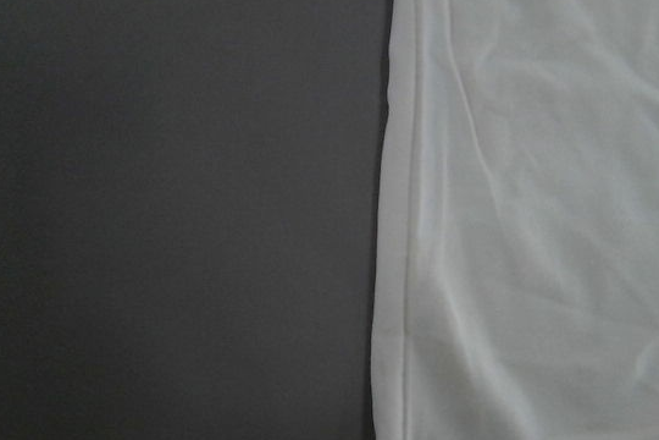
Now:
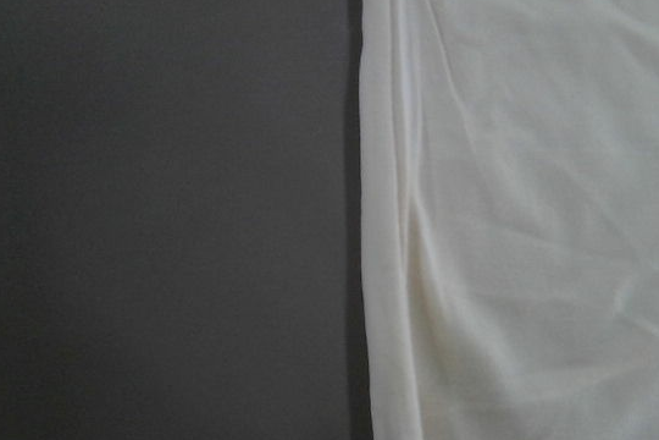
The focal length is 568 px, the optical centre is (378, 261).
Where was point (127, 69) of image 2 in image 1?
[166, 132]
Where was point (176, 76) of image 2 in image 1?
[213, 140]
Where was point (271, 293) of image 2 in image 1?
[300, 355]
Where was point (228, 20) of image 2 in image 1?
[265, 86]
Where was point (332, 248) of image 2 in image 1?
[360, 311]
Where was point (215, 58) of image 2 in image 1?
[251, 123]
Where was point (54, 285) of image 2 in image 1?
[90, 344]
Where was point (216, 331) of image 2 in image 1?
[246, 392]
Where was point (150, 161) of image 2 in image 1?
[186, 223]
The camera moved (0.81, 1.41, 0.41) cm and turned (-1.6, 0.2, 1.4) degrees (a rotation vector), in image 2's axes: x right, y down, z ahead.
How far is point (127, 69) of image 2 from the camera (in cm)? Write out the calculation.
In image 1: (166, 132)
Lens distortion: small
Corrected for the turn = (166, 132) rotated by (1.6, -0.2, -1.4) degrees = (159, 120)
Shift in y = 120 - 69 = 51 px
Pixels from centre = 120 - 261 = -141 px
Depth = (focal length * move down - pixels from centre * move ahead) / shift = (568 * 1.41 - (-141) * 0.41) / 51 = (800.88 - (-57.81)) / 51 = 858.69 / 51 = 16.8 cm
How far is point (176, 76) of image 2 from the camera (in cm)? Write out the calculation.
In image 1: (213, 140)
Lens distortion: small
Corrected for the turn = (213, 140) rotated by (1.6, -0.2, -1.4) degrees = (207, 127)
Shift in y = 127 - 76 = 51 px
Pixels from centre = 127 - 261 = -134 px
Depth = (focal length * move down - pixels from centre * move ahead) / shift = (568 * 1.41 - (-134) * 0.41) / 51 = (800.88 - (-54.94)) / 51 = 855.82 / 51 = 16.8 cm
